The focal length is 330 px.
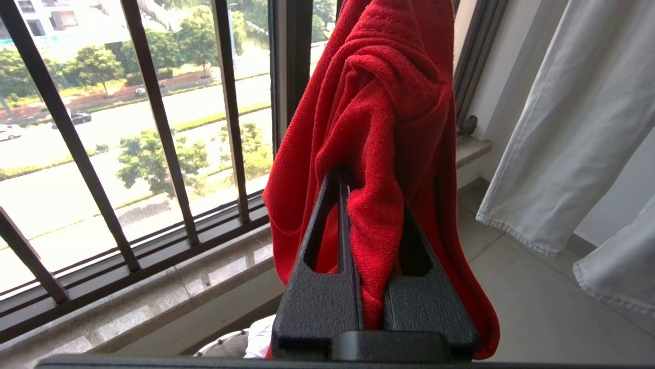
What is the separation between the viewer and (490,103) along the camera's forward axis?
4.013 feet

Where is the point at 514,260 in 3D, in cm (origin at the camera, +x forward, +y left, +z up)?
(120.4, -67.4, -26.6)

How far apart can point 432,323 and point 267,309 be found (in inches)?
37.98

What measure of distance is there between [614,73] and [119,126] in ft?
2.706

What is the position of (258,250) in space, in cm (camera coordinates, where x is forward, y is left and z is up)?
(83.1, 17.5, -15.8)

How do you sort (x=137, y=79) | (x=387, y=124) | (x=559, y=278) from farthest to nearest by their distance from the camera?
(x=559, y=278) → (x=137, y=79) → (x=387, y=124)

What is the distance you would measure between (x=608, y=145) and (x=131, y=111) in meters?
0.809

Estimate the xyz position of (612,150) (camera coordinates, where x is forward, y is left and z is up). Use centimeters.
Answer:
(54.9, -47.1, 6.0)

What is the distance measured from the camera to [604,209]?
1054 millimetres

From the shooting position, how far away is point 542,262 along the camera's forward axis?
47.60 inches

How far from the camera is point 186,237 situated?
29.97 inches

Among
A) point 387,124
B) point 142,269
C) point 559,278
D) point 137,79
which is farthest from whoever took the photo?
point 559,278

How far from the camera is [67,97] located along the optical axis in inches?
19.62

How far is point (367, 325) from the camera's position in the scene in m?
0.087

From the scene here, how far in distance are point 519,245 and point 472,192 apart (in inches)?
11.67

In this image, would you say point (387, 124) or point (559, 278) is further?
point (559, 278)

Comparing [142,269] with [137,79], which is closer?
[137,79]

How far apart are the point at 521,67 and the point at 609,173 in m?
0.695

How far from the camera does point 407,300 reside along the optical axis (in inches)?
3.39

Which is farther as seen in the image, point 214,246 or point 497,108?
point 497,108

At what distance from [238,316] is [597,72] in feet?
3.071

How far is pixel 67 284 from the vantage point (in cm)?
63.6

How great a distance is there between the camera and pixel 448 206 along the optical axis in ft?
0.406
